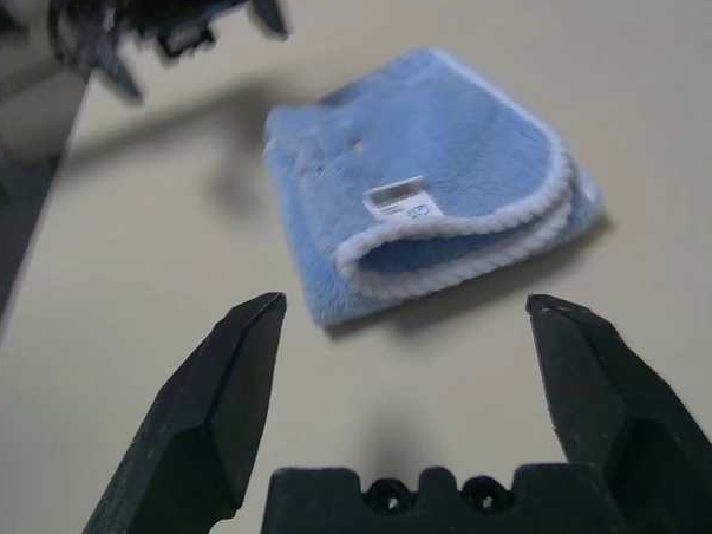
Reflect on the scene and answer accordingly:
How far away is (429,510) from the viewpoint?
0.199 feet

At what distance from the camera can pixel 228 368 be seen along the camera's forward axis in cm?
8.8

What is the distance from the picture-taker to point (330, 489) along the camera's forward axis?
6.4cm

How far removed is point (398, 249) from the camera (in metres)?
0.198

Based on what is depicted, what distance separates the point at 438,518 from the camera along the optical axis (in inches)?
2.36

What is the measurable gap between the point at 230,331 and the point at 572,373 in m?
0.073

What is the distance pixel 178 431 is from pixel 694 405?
16.2 centimetres

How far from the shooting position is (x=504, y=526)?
59mm

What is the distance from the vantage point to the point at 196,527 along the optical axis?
7.8cm

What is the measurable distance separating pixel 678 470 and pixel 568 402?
2.8 centimetres

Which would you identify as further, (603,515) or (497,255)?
(497,255)

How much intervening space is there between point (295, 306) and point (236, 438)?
0.124m

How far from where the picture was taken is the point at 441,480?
0.065 m

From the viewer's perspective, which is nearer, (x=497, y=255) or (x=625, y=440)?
(x=625, y=440)

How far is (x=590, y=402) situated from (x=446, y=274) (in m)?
0.109

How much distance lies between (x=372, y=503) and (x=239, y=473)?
0.118 feet

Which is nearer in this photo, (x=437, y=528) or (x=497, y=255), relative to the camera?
(x=437, y=528)

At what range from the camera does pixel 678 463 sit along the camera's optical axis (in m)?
0.071

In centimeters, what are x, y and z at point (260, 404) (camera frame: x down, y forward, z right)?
(3.0, 10.2, -2.1)

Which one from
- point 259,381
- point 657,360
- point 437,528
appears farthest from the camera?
point 657,360

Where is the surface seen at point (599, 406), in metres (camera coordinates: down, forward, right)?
(0.026, 0.086, 0.046)

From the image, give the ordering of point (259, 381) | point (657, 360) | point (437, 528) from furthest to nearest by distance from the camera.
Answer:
point (657, 360) > point (259, 381) > point (437, 528)

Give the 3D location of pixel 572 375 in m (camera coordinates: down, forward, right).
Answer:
(0.023, 0.098, 0.046)
